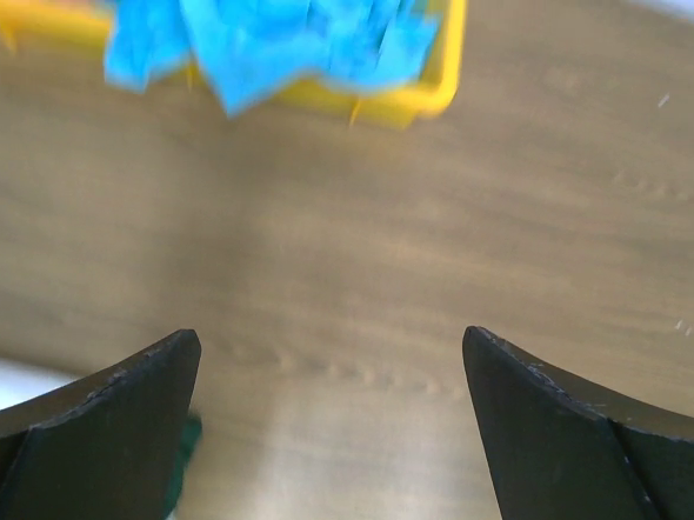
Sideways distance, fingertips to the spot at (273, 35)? 1.3 inches left, roughly.
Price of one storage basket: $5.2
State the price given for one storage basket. $5.2
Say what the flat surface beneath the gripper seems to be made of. It seems to be made of wood or a wood-effect material.
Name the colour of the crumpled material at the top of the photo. Bright blue
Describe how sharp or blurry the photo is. The photo is rather soft and blurry, especially around the objects at the top.
